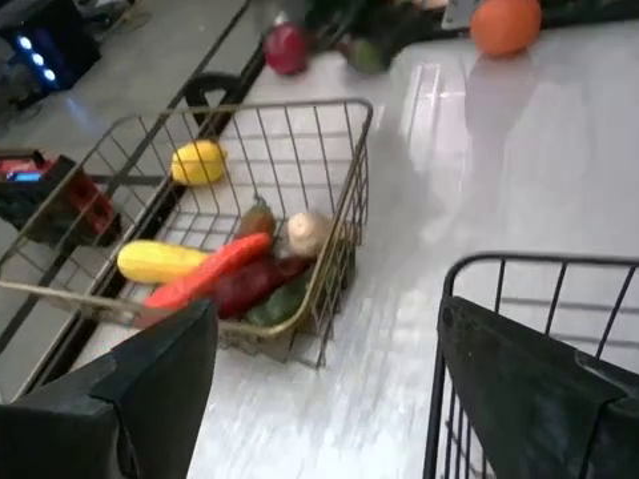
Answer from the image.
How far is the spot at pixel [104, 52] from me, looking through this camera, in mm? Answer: 3425 mm from the camera.
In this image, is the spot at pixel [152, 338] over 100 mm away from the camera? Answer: no
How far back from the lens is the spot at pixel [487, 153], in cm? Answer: It's 46.7 cm away.
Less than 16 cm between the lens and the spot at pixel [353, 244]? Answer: no
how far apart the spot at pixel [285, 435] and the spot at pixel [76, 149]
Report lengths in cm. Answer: I get 270.6 cm.
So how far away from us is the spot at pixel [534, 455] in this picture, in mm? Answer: Approximately 73 mm.
